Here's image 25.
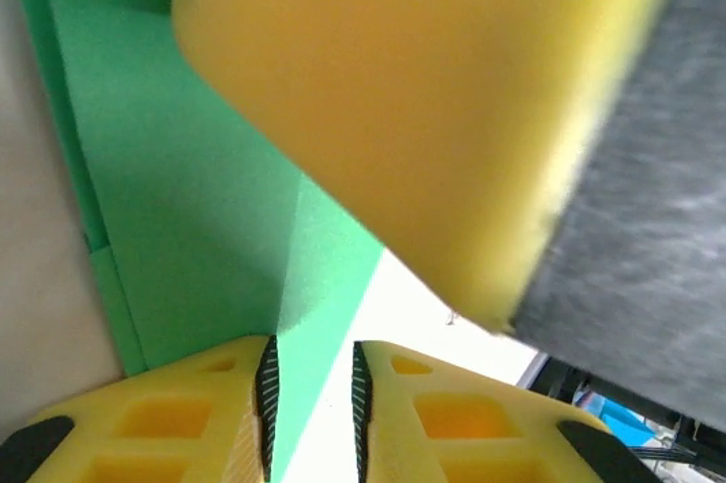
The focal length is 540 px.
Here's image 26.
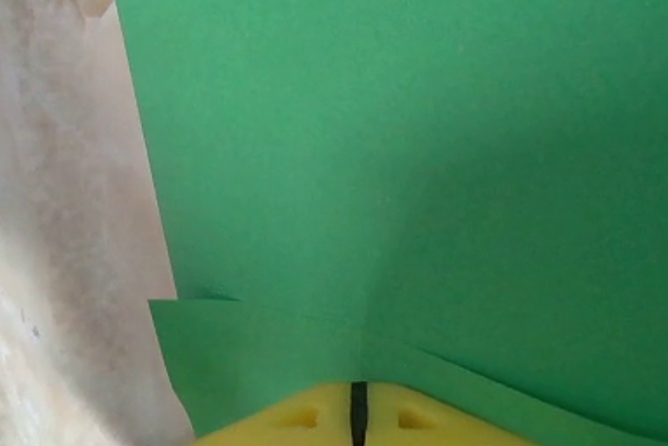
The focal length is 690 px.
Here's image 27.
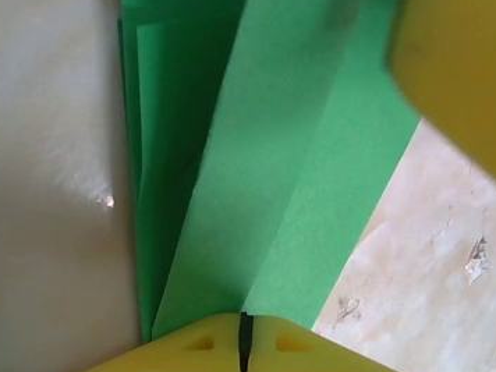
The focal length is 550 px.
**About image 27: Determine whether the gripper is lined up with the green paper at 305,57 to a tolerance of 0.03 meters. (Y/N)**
N.

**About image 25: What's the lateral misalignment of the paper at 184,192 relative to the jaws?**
Left 0.017 meters.

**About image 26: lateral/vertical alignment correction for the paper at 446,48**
Right 0.009 meters; up 0.051 meters.

